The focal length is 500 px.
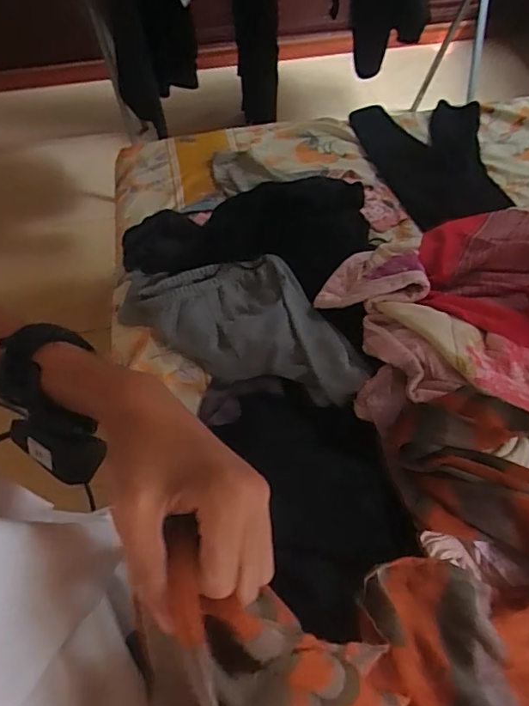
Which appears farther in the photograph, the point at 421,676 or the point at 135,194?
the point at 135,194

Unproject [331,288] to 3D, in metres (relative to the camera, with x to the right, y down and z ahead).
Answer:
(0.138, -0.134, 1.035)

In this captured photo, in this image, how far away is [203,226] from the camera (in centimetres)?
124.5

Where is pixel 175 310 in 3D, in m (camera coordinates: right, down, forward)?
(-0.185, -0.089, 1.068)

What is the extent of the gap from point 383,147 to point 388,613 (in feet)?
4.299

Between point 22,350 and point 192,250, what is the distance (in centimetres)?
96.7

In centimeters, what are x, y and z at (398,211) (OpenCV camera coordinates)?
(35.2, -36.9, 130.8)

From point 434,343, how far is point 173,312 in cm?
53.2

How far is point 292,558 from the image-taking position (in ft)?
2.459

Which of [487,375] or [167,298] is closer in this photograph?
[487,375]

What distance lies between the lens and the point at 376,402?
2.846 ft

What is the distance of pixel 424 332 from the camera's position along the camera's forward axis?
872mm

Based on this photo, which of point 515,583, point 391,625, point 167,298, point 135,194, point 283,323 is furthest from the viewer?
point 135,194

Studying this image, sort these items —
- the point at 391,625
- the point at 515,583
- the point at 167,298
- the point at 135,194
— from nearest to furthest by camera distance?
the point at 391,625 → the point at 515,583 → the point at 167,298 → the point at 135,194

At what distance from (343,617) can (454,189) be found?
3.910 ft

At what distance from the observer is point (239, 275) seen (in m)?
1.105

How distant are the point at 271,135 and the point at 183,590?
4.803ft

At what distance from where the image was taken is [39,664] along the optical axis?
10.78 inches

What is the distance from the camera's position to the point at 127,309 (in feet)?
3.540

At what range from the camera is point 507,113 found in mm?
1544

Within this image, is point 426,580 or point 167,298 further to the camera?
point 167,298

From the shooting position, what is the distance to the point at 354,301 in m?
0.972

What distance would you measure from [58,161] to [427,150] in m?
1.881
